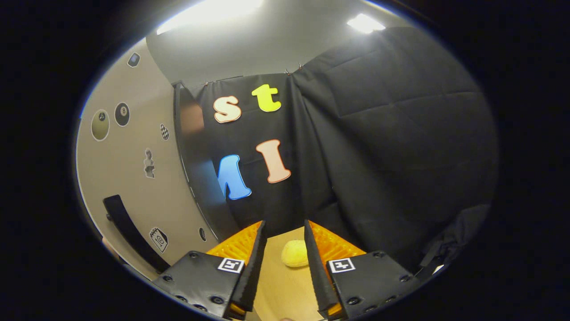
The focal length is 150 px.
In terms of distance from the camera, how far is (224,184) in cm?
77.5

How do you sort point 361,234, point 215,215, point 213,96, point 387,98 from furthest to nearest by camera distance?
point 213,96 > point 361,234 > point 387,98 > point 215,215

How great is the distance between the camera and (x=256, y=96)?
0.918 m

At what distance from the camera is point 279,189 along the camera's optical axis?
91.8cm

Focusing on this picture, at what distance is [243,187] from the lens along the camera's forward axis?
32.20 inches

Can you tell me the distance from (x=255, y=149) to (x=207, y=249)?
0.720 meters

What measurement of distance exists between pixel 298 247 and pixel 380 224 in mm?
480

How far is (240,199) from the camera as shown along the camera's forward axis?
0.822 m

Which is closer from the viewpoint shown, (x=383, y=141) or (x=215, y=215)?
(x=215, y=215)

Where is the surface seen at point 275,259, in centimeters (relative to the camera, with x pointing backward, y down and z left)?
(-56.2, 54.5, 5.1)

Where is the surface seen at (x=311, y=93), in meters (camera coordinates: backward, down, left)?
(-0.857, -0.550, -0.178)

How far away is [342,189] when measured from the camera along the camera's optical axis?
794 millimetres

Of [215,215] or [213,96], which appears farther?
[213,96]

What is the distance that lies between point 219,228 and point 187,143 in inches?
12.28

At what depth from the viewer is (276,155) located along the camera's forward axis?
0.924 meters

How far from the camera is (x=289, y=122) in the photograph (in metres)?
0.970

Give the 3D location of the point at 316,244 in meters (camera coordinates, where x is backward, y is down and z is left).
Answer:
(-0.095, 0.073, -0.025)

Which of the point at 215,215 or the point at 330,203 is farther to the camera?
the point at 330,203

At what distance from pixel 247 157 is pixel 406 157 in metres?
0.876

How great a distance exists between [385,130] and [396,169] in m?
0.211

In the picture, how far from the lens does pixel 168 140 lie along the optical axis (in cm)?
26.0

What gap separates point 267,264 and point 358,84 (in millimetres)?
1149

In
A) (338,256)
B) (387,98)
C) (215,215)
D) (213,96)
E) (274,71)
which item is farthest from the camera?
(274,71)
